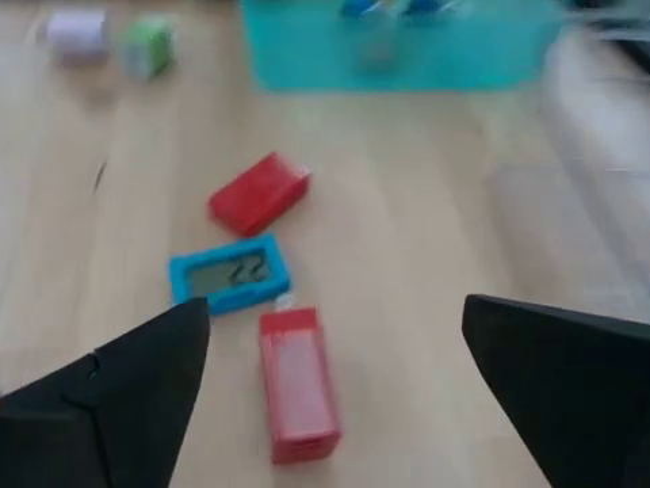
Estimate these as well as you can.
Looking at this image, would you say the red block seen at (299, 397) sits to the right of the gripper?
No

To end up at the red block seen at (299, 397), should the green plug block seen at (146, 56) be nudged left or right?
right

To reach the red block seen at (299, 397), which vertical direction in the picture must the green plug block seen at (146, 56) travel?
down

